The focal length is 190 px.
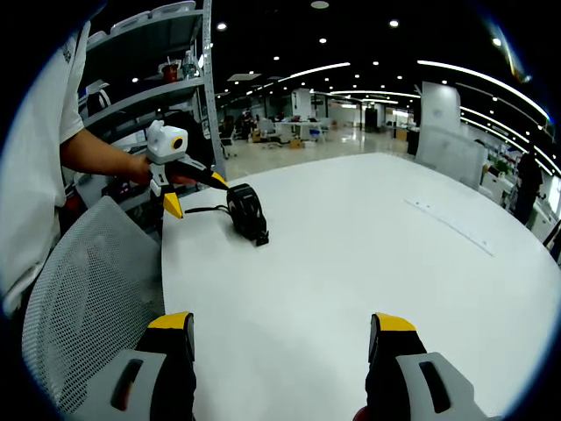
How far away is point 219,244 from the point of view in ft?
1.10

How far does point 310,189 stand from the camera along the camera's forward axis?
1.707 ft

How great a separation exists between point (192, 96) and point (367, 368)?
1.75 metres

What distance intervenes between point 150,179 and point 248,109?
612.2 centimetres

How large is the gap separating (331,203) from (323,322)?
1.015 feet

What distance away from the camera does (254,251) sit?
31.2cm

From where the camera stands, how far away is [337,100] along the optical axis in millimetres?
5051

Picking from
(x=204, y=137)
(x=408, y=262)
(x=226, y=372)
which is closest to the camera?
(x=226, y=372)

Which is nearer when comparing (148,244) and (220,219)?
(148,244)

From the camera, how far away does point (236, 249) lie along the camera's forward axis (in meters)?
0.32

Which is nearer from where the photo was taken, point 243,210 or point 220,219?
point 243,210

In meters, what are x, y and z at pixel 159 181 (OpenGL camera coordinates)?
(-0.222, 0.071, -0.272)

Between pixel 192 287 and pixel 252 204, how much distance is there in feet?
0.57

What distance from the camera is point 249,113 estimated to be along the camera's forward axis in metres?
5.15

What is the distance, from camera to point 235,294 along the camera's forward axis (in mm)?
234

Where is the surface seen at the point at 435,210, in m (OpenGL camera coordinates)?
(0.400, 0.029, -0.371)

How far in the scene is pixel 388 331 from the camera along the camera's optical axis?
0.08 m

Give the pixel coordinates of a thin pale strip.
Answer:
(449, 222)
